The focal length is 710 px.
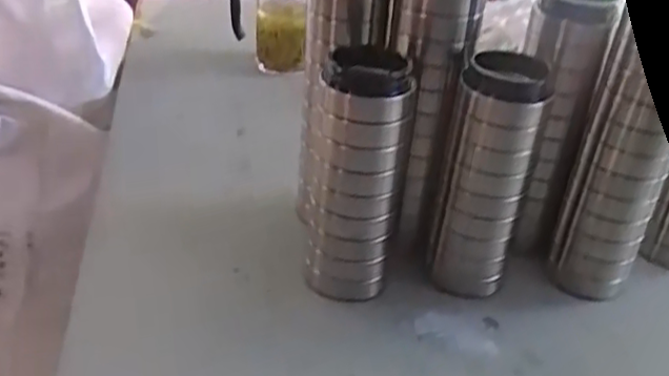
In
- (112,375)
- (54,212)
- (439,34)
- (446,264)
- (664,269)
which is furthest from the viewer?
(54,212)

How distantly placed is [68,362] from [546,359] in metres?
0.33

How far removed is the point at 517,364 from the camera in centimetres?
51.4

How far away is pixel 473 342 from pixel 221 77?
1.723 feet

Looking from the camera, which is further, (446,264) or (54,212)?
(54,212)

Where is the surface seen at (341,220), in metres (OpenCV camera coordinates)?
(0.005, 0.024, 0.542)

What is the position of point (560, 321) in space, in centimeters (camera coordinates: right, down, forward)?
(17.5, 10.4, 55.3)

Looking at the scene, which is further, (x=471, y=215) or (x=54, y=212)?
(x=54, y=212)

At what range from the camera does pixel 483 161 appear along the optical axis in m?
0.52

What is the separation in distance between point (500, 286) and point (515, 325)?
48 millimetres

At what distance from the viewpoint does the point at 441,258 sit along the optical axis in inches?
22.92

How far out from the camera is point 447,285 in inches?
22.81

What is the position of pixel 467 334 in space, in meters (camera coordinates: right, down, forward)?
(0.101, 0.111, 0.540)

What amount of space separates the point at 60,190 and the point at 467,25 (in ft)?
1.85

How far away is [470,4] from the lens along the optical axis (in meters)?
0.51

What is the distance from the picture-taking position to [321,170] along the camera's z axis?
529mm

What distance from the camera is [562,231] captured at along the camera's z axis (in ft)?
1.93

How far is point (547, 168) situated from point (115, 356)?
36.5cm

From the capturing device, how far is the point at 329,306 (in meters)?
0.55

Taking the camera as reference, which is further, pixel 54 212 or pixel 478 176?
pixel 54 212

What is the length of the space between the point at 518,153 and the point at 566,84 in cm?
9.1

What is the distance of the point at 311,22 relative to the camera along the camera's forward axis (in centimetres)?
54.5

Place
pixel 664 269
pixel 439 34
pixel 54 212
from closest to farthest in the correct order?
pixel 439 34, pixel 664 269, pixel 54 212
